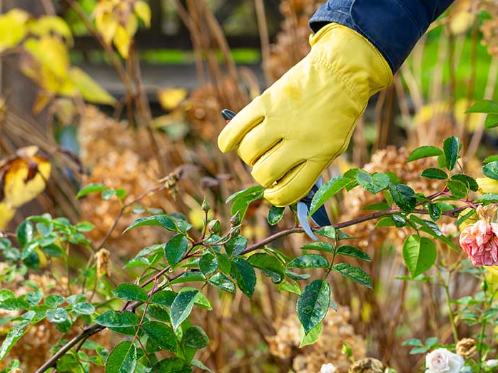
Give me the range from the camera to the pruning shears. Use metres.
1.27

Which one is deeper in the image, the pink rose flower at [491, 239] or the glove cuff at [352, 59]?
glove cuff

Check the photo: how much farther is point [38, 345] than point [394, 36], in metres?
0.25

what is distance of the yellow leather glove at [307, 114] to the camera
Use metres.
1.26

Depth of the jacket sleeve cuff at [369, 21] from the viewer, in metres?
1.26

